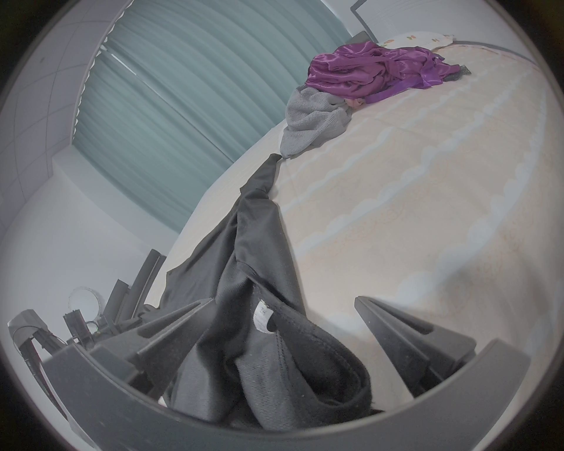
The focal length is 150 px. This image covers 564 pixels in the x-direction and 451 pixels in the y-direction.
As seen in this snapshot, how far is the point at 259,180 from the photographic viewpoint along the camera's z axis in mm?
267

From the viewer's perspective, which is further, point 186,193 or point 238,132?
point 186,193

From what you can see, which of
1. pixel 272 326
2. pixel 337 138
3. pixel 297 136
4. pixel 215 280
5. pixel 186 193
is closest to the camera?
pixel 272 326

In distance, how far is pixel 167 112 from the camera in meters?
1.081

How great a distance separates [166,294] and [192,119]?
159.5 cm

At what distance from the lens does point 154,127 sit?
3.797 ft

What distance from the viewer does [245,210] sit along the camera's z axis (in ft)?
0.773

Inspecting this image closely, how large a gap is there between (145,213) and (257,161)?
2.465m

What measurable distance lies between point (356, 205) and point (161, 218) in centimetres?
278.1

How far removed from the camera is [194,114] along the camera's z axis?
114.6 centimetres

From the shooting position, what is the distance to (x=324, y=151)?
9.24 inches

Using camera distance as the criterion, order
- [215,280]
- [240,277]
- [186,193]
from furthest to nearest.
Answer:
[186,193] → [215,280] → [240,277]

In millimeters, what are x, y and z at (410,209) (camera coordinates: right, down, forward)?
(97, -12, 93)

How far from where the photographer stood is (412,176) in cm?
10.4

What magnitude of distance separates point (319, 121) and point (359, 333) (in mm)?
303

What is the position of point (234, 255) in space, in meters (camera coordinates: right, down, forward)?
(-0.064, 0.041, 0.202)

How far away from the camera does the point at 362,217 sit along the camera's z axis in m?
0.120

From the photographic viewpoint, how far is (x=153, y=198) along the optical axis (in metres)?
1.781

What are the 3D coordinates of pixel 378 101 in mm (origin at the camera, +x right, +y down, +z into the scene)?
(199, -255, 223)

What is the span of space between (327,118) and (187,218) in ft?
7.810

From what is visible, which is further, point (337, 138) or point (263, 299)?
point (337, 138)

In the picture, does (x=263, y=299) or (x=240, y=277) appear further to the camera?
(x=240, y=277)

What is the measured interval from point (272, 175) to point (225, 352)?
281mm
